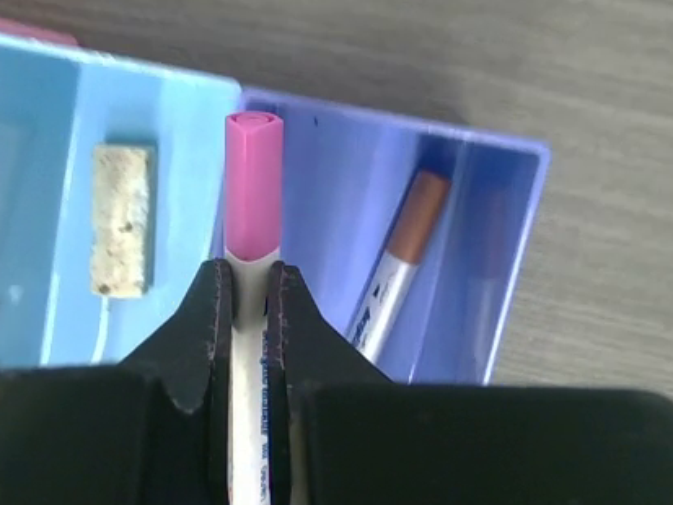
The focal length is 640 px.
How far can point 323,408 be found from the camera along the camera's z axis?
0.041 m

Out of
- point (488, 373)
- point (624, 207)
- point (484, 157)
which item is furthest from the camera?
point (624, 207)

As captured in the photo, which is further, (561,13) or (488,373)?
(561,13)

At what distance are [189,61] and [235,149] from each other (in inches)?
4.02

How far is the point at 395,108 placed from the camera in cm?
21.8

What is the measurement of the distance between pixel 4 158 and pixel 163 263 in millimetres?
70

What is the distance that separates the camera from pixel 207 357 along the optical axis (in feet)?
0.295

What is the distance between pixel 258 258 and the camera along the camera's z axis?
139 millimetres

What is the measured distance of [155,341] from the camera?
0.315ft

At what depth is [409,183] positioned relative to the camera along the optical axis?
0.222 metres

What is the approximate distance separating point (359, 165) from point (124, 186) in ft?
0.266

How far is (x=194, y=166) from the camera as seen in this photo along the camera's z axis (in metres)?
0.222

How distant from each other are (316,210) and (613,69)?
0.108m

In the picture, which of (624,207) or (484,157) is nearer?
(484,157)

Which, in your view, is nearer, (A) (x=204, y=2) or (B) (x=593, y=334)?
(A) (x=204, y=2)

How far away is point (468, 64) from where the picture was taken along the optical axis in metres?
0.214

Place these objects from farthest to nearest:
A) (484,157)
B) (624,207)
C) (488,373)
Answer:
(624,207) → (484,157) → (488,373)

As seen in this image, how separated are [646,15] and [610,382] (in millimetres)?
124

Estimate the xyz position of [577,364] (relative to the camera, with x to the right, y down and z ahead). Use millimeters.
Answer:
(84, 39, 237)

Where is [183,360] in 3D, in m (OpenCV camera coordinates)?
(-0.021, 0.015, 0.087)

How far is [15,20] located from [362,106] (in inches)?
5.16

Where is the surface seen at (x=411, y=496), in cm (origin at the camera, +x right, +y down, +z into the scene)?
(0.4, 1.2, 3.3)

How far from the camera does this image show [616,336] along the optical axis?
0.234 metres
